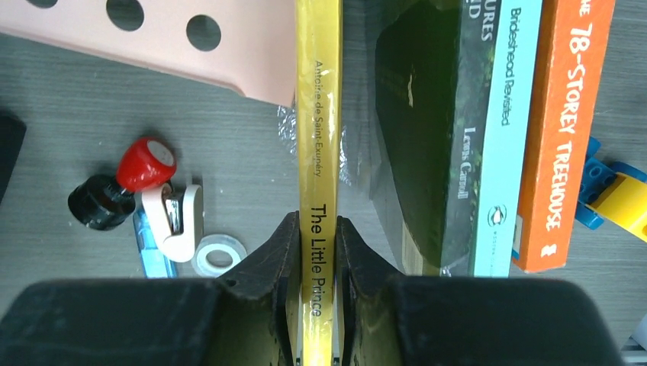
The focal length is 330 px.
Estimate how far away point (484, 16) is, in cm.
10.0
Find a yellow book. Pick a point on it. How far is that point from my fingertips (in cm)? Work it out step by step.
Where the fingertips would meet: pixel (318, 221), depth ≈ 14.9 cm
Yellow book: pixel (318, 114), depth ≈ 10.3 cm
Forward = object depth - fingertip depth = 10.3 - 14.9 = -4.6 cm
Right of the fingertips ≈ 0.1 cm
Down from the fingertips ≈ -3.9 cm
Straight-line distance = √(forward² + right² + down²) = √((-4.6)² + 0.1² + (-3.9)²) = 6.0 cm
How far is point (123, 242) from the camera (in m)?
0.298
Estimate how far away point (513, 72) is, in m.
0.131
